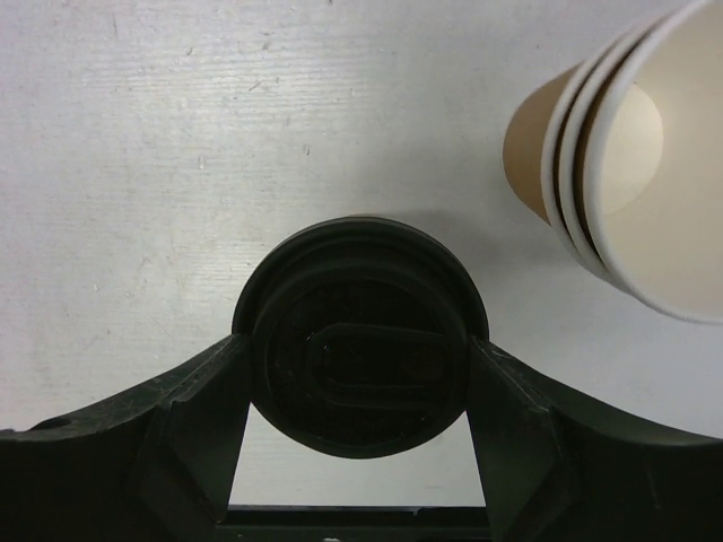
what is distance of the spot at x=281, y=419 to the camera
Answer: 14.5 cm
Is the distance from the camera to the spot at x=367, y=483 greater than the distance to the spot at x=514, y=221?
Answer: yes
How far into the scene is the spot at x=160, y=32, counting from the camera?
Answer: 20.9 cm
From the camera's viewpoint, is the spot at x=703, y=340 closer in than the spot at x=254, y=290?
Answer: no
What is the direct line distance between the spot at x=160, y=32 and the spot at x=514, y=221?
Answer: 19.8 cm
